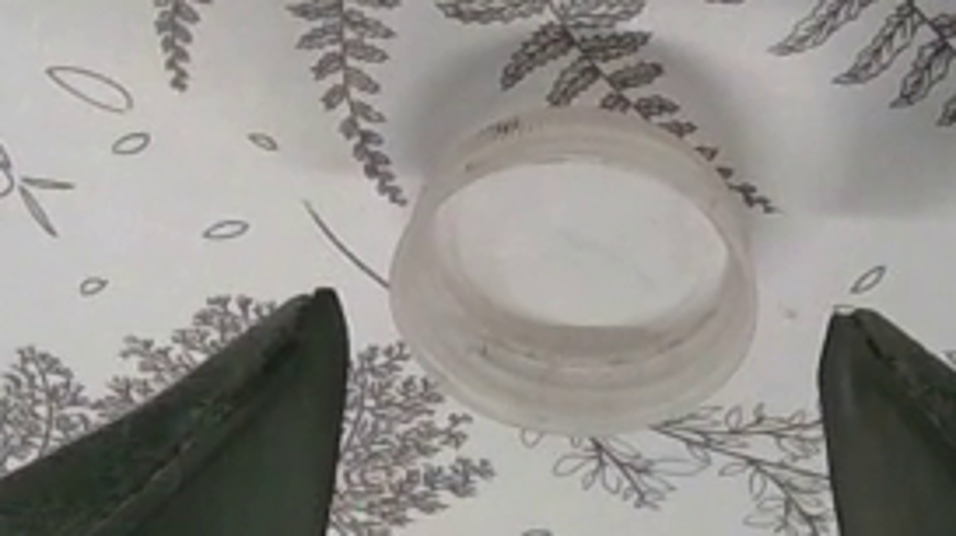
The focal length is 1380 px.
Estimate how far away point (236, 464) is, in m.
0.104
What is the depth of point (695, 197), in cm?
15.9
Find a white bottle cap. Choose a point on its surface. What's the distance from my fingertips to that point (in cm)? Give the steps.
Where the fingertips would meet: at (579, 329), depth ≈ 14.9 cm
White bottle cap: at (576, 296), depth ≈ 17.0 cm
Forward = object depth − fingertip depth = 17.0 − 14.9 = 2.1 cm
Right of the fingertips ≈ -0.1 cm
Down from the fingertips ≈ -0.1 cm
Distance = √(forward² + right² + down²) = √(2.1² + (-0.1)² + (-0.1)²) = 2.1 cm
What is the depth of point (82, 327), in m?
0.179
